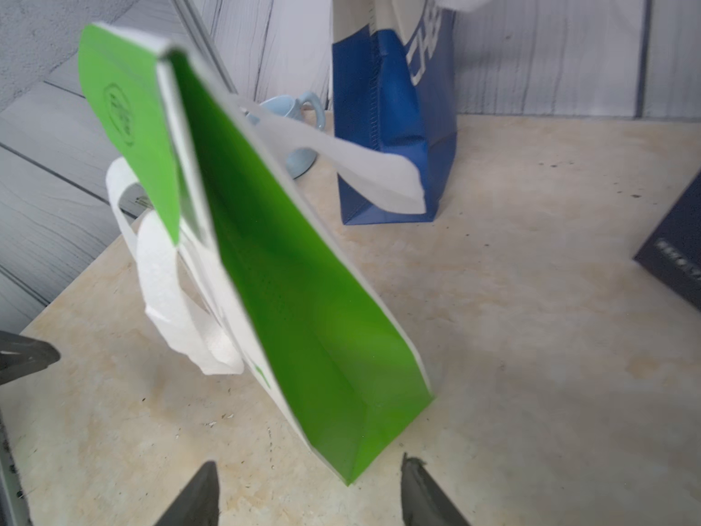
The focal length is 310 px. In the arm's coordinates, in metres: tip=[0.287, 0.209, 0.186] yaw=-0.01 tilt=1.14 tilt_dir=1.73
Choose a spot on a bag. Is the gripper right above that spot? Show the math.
Bag: pixel (395, 110)
Going straight down, the gripper lands at: (393, 508)
Error right in the image ~ 0.061 m
Error up in the image ~ 0.283 m
Image right, in the arm's axes = (cos(yaw), sin(yaw)) = (cos(-0.01), sin(-0.01)) = (1.000, -0.010)
Image up, in the arm's axes = (-sin(yaw), cos(yaw)) = (0.010, 1.000)
Move = error right * image right + error up * image up = 0.061 * (1.000, -0.010) + 0.283 * (0.010, 1.000) = (0.064, 0.282) m
Target = tip + move = (0.287, 0.209) + (0.064, 0.282) = (0.351, 0.491) m
Distance to move = sqrt(0.064**2 + 0.282**2) = 0.289 m
Lined up (within 0.02 m)? 0.289 >= 0.02, so no
